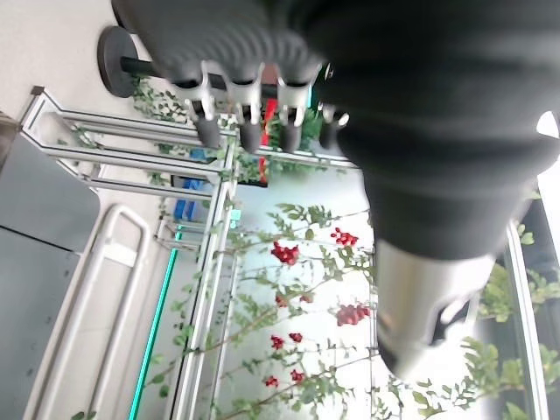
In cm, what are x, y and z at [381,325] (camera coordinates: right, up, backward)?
(3.2, -3.5, -9.3)

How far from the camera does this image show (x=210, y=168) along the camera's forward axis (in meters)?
0.83

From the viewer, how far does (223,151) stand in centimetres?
88.1

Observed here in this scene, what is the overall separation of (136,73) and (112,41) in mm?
147

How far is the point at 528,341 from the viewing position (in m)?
0.81

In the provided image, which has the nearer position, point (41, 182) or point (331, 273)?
point (41, 182)

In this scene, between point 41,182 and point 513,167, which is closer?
point 513,167

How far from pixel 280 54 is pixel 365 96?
1.31 inches

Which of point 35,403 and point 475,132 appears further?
point 35,403

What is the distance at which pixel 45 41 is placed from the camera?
843 mm

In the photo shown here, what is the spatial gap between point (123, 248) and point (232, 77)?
1367 millimetres

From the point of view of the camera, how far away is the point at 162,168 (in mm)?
836

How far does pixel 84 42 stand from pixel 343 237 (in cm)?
117.9

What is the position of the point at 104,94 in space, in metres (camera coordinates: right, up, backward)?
(-0.757, 0.542, -1.139)

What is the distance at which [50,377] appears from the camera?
3.068 feet

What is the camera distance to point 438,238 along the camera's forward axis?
0.07 metres

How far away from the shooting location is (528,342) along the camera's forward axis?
808mm

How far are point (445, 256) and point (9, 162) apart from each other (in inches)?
20.76

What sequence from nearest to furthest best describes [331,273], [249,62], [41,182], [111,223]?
[249,62], [41,182], [331,273], [111,223]

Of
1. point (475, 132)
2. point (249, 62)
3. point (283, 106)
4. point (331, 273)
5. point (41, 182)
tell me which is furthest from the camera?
point (331, 273)

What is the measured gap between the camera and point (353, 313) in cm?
77.1

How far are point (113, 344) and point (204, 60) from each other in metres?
1.38

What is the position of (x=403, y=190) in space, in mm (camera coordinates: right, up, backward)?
(27, 8, -63)
